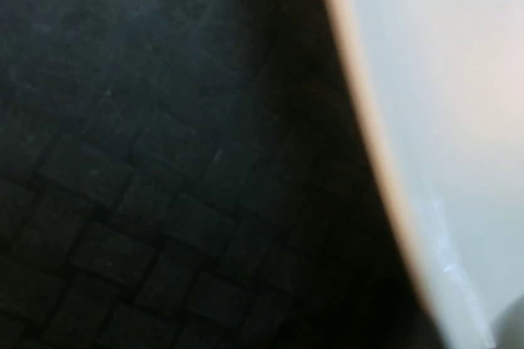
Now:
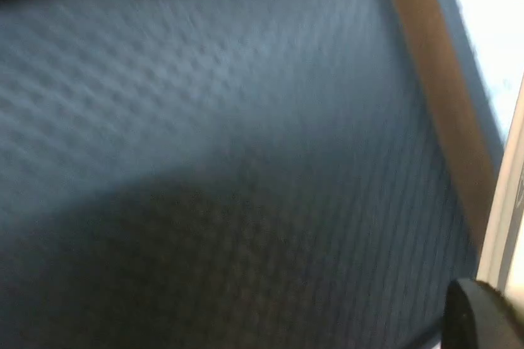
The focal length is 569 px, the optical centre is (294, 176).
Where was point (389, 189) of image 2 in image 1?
out of view
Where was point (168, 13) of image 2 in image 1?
out of view
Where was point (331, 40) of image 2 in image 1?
out of view
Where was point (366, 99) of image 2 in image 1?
out of view
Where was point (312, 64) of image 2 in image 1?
out of view
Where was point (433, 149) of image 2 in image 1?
out of view
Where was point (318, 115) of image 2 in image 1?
out of view
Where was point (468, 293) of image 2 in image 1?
on the gripper
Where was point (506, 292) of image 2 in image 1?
on the gripper
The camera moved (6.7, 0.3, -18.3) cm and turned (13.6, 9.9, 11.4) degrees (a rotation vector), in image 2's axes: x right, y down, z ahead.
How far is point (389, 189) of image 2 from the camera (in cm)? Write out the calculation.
Same point in image 1: out of view, so can't triangulate
Depth by eye ≈ 40.0 cm
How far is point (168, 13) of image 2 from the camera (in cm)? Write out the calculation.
Same point in image 1: out of view, so can't triangulate
Depth by eye ≈ 31.2 cm
